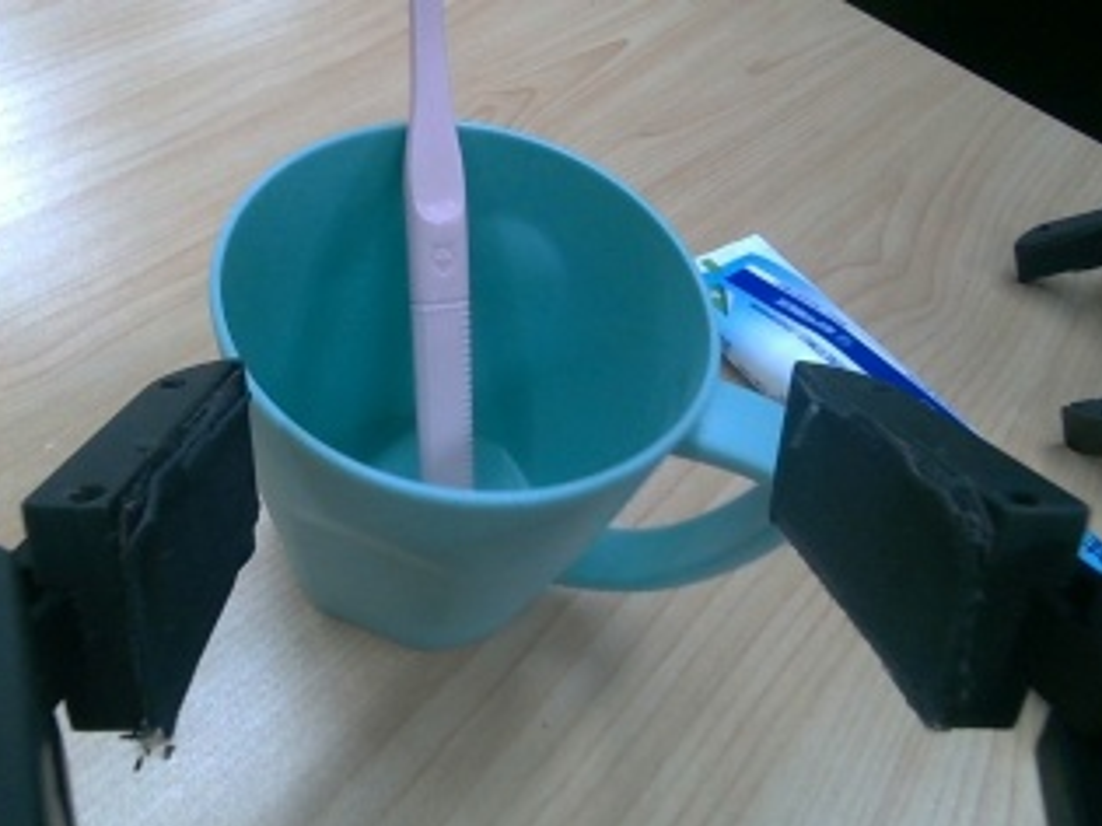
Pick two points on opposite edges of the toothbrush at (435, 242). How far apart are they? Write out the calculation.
Actual span ~ 1.1 cm
Edge pixels: (410, 244), (466, 241)
Apparent span = sqrt((466 - 410)**2 + (244 - 241)**2) = 56 px
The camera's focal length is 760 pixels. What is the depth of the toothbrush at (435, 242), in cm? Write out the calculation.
Depth = focal length * actual span / apparent span = 760 * 1.1 / 56 = 14.9 cm
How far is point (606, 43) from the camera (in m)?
0.37
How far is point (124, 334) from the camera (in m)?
0.23
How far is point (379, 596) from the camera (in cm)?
16.0
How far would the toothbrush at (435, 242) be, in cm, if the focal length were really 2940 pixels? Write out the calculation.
Depth = focal length * actual span / apparent span = 2940 * 1.1 / 56 = 57.8 cm
